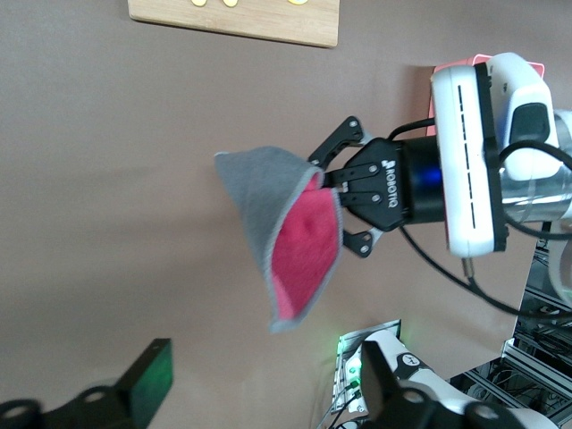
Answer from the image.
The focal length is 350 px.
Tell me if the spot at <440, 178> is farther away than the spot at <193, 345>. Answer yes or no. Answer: no
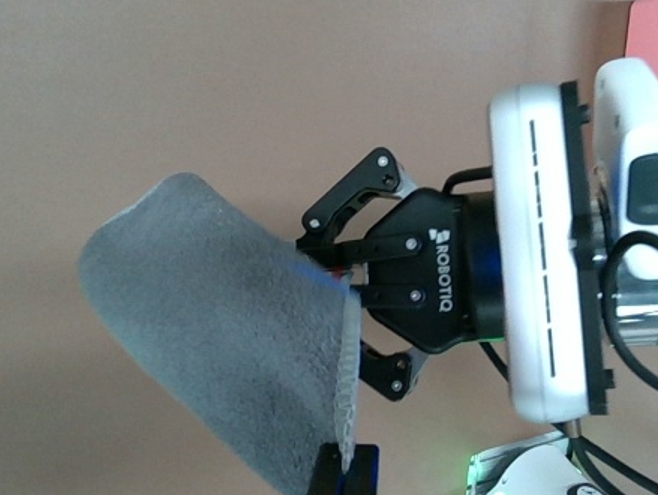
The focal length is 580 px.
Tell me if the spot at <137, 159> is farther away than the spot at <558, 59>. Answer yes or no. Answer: no
